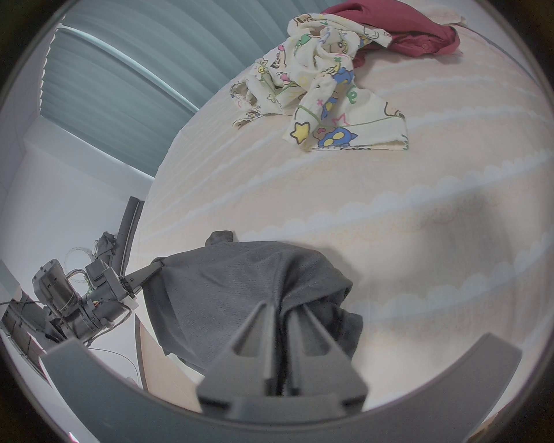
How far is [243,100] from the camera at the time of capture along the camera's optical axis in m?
0.27

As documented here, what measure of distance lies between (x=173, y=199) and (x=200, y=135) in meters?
0.28

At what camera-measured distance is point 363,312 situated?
88 mm

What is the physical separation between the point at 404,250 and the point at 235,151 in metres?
0.29

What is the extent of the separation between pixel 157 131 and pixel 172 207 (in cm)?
180.1

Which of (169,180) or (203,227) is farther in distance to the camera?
(169,180)

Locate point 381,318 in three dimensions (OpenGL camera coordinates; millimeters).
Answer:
(73, -67, -80)

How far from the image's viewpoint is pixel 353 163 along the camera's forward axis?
0.13 m

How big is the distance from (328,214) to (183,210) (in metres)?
0.33

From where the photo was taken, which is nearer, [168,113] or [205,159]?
[205,159]

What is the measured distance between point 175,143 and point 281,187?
1.21m

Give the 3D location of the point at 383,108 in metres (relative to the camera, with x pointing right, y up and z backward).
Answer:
(0.117, 0.125, -0.117)

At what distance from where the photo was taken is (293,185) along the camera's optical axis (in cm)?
15.9

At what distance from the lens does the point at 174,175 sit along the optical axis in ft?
1.72

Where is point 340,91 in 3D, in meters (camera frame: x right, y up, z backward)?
(0.070, 0.143, -0.123)

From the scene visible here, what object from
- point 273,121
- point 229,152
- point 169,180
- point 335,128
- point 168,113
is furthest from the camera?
point 168,113

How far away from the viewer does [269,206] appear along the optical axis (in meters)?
0.17

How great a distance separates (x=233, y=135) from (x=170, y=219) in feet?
0.92

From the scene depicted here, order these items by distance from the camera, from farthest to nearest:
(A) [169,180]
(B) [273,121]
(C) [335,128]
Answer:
(A) [169,180] > (B) [273,121] > (C) [335,128]

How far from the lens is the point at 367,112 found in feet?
0.41

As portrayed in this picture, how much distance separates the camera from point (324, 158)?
147mm

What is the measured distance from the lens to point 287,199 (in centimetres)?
15.8

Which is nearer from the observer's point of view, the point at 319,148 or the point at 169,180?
the point at 319,148
